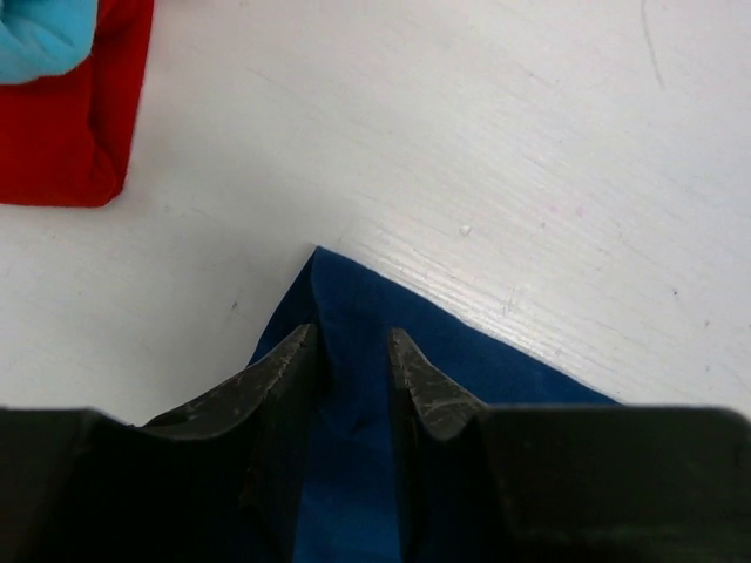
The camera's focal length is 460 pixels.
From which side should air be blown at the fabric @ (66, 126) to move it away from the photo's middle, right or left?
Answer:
right
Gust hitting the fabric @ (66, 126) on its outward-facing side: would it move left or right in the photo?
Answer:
right
